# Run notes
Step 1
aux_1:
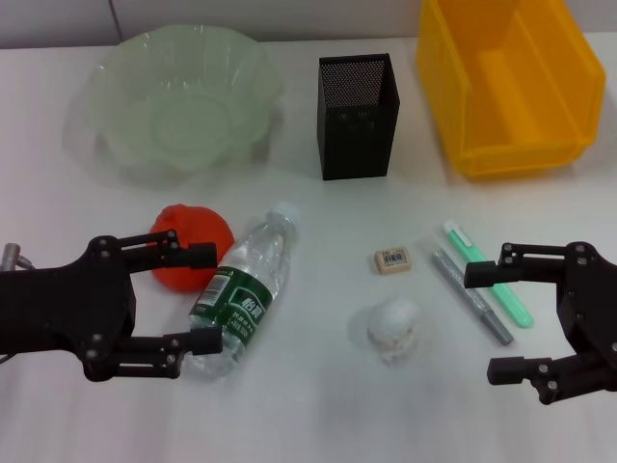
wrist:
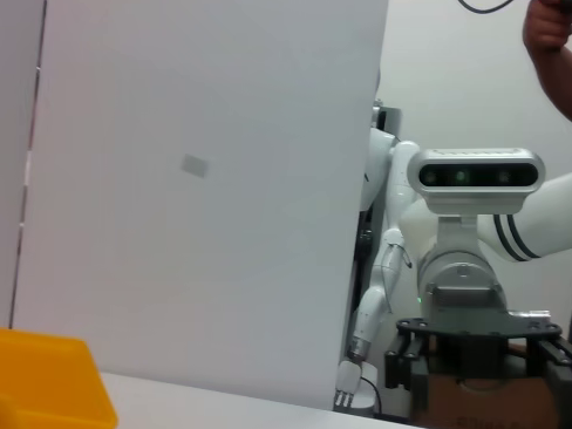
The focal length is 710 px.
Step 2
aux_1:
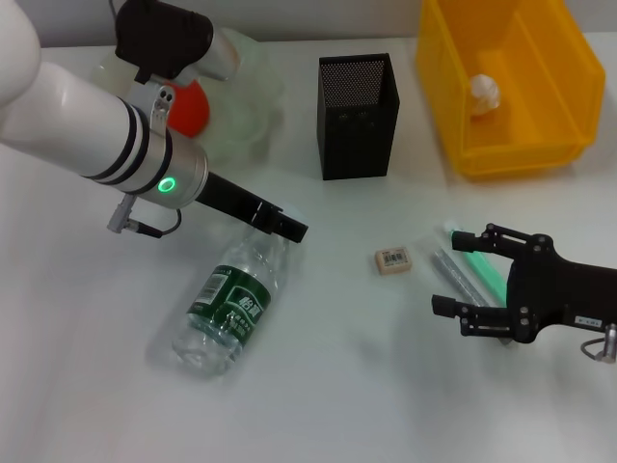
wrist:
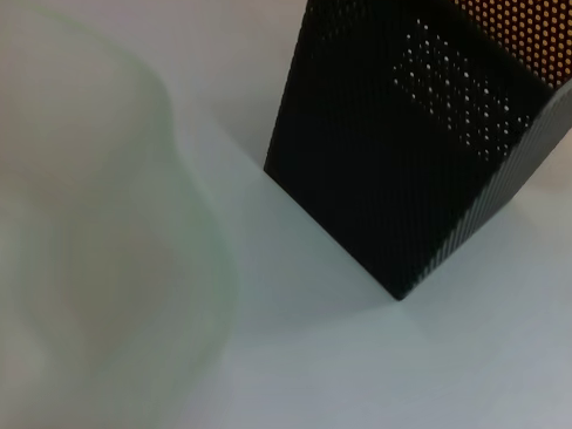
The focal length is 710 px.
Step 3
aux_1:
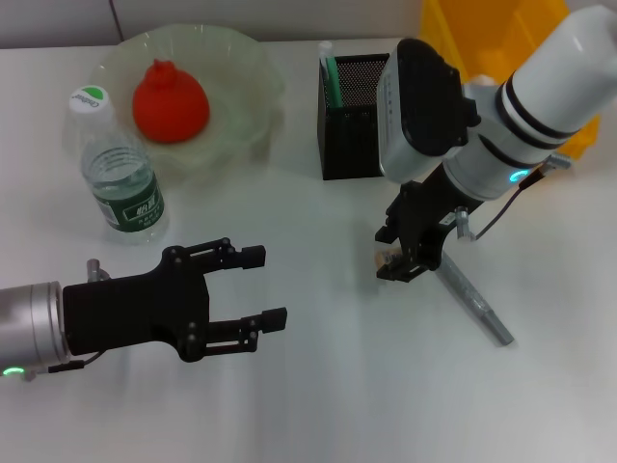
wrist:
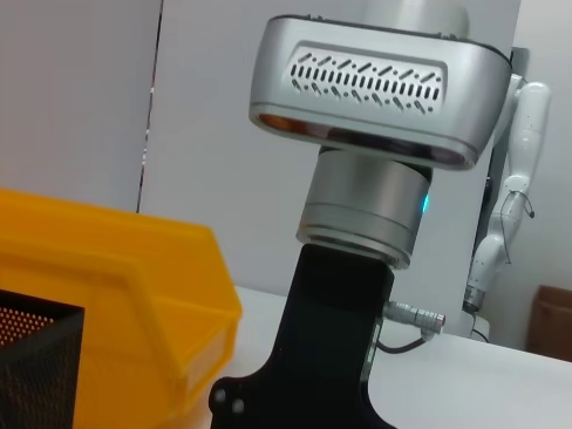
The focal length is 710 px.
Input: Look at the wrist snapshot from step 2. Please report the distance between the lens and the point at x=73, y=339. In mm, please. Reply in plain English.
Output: Roughly 214 millimetres from the viewpoint.
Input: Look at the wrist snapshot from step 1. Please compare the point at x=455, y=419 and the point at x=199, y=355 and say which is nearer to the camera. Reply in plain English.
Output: The point at x=199, y=355 is closer.
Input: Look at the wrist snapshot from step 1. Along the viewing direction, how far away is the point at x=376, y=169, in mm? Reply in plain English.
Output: Roughly 2490 millimetres.
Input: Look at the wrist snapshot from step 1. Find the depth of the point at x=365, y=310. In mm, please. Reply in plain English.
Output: The depth is 2265 millimetres.
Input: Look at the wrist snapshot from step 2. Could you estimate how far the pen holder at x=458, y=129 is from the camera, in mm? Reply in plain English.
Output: I'd say 181 millimetres.
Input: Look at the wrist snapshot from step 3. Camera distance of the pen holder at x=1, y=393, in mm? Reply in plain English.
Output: Maybe 292 millimetres.
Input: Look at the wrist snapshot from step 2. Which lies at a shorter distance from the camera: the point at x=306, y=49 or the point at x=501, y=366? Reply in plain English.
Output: The point at x=306, y=49 is nearer the lens.
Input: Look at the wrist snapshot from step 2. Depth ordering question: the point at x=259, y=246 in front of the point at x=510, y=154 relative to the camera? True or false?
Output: False
